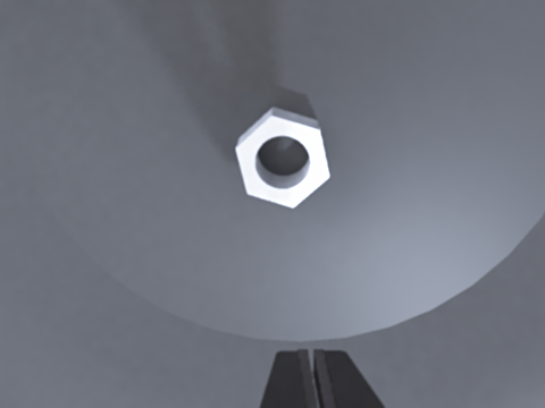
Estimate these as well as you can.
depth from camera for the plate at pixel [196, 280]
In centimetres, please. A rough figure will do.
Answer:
16 cm.
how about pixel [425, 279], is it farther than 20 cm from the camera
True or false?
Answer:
False.
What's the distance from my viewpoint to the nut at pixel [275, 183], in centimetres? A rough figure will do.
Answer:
15 cm.
